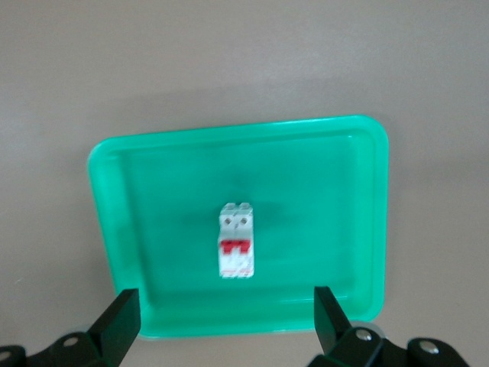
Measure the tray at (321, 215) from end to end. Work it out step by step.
Physical size ≈ 33.6 cm
Opposite edges: (104, 242), (386, 218)
Size in the image = √((386 - 104)² + (242 - 218)²) = 283 px
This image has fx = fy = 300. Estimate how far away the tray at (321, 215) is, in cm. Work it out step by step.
Distance from the camera = focal length · physical size / size in the image = 300 · 33.6 / 283 = 35.6 cm
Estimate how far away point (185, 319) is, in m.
0.391
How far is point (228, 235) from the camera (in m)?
0.313
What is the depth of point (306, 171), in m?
0.352
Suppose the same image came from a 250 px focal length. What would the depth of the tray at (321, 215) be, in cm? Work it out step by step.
Distance from the camera = focal length · physical size / size in the image = 250 · 33.6 / 283 = 29.7 cm
